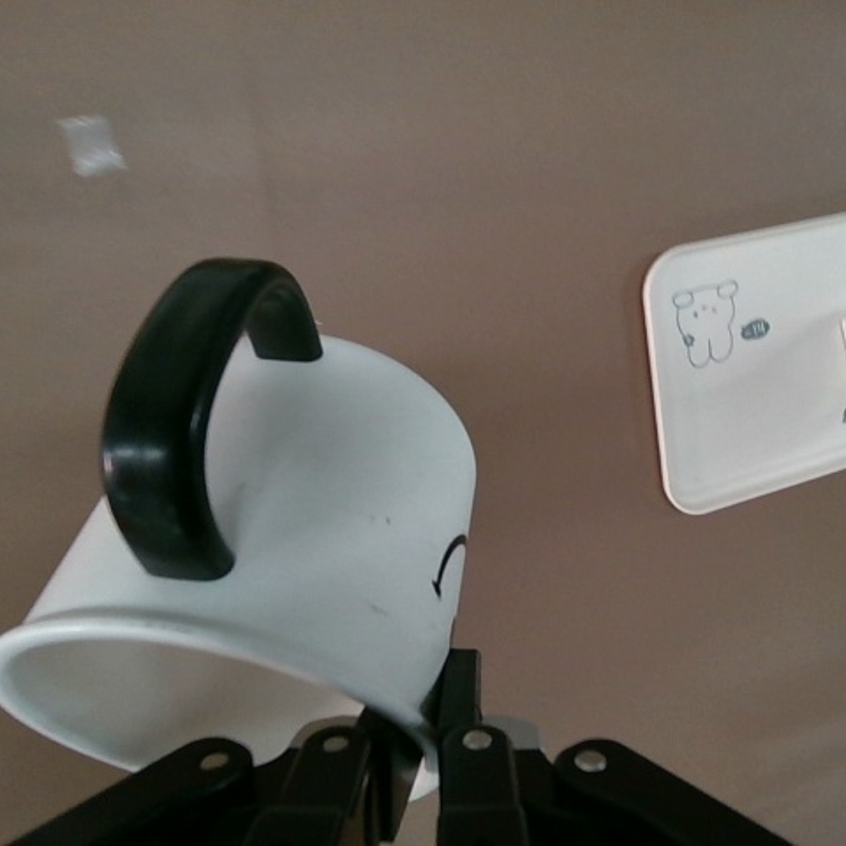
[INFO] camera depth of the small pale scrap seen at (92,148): 39.5 centimeters
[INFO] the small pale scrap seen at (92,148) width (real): 2.5 centimeters
